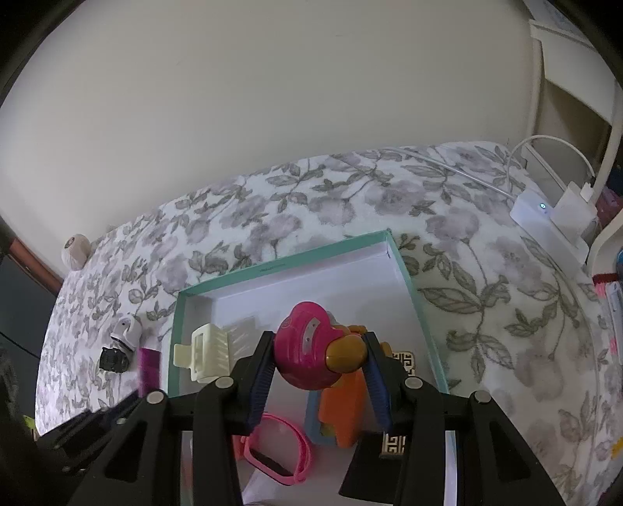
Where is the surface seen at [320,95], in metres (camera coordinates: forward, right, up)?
(0.293, 0.007, 0.273)

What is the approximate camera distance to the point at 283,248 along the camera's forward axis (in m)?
0.27

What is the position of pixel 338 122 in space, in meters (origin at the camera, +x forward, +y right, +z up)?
(0.328, 0.036, 0.243)

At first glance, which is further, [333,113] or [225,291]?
[333,113]

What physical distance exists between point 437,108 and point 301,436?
1.518 ft

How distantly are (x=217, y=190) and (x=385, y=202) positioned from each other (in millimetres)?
298

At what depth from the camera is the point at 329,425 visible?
0.14 m

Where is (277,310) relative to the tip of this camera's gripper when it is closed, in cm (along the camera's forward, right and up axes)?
(9.9, -3.8, 0.2)

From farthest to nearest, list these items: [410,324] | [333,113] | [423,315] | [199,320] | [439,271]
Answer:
[333,113] → [199,320] → [439,271] → [410,324] → [423,315]

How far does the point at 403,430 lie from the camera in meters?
0.06

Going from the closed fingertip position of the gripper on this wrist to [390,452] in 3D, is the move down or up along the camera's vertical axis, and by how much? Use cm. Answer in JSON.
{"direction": "down", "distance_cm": 6.9}

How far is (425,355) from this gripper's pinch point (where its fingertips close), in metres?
0.10

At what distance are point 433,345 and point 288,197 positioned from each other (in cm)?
26.2

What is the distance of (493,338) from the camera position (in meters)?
0.16

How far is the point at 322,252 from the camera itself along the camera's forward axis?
0.23m

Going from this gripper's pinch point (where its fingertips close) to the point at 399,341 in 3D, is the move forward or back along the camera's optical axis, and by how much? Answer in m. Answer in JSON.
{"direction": "forward", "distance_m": 0.054}

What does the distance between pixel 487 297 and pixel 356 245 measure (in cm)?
13.8

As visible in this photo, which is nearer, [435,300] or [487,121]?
[435,300]

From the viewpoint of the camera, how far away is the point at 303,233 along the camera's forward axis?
0.903ft

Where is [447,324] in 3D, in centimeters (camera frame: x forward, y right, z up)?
(18.1, 11.3, -4.3)

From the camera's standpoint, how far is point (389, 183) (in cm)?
28.9

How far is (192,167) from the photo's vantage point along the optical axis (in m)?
0.39

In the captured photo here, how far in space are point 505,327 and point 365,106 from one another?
35.3 cm

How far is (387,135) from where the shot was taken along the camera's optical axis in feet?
1.10

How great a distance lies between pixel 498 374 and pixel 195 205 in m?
0.49

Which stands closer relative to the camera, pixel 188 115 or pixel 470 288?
pixel 470 288

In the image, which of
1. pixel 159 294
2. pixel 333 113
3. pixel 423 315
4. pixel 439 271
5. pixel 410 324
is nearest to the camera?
pixel 423 315
